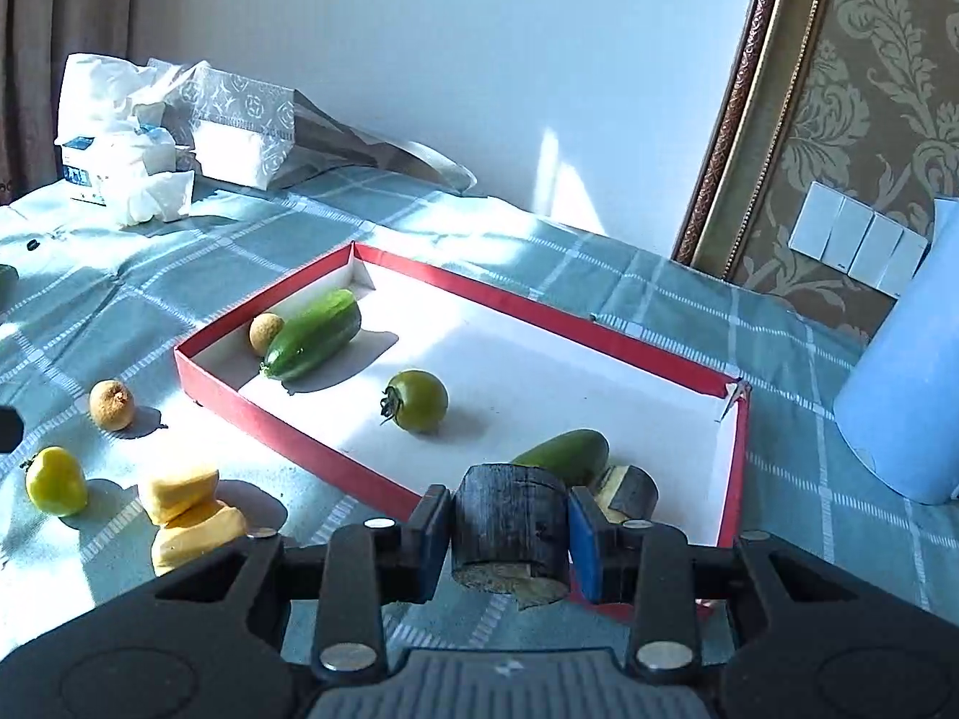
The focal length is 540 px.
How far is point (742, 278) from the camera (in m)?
0.618
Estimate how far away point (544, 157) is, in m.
0.723
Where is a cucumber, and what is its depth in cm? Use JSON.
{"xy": [312, 333], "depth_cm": 31.0}
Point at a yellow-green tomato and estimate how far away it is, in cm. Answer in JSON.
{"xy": [55, 481], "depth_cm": 18.8}
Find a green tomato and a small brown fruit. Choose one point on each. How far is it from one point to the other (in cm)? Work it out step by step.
Green tomato: pixel (417, 400), depth ≈ 28.2 cm
Small brown fruit: pixel (265, 332), depth ≈ 31.0 cm
Offset in the image plane ≈ 10.9 cm
Depth offset = 31.0 - 28.2 = 2.8 cm
Total distance = sqrt(offset in the image plane^2 + depth offset^2) = sqrt(10.9^2 + 2.8^2) = 11.3 cm
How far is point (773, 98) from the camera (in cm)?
49.1
